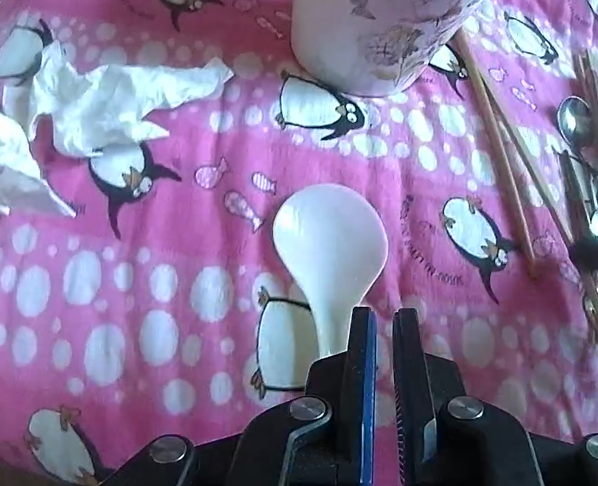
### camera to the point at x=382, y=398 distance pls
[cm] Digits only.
18.1

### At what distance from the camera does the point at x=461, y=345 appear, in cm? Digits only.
20.0

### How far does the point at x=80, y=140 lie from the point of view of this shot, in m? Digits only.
0.192

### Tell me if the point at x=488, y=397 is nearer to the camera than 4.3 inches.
no

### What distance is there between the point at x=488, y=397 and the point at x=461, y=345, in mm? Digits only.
29

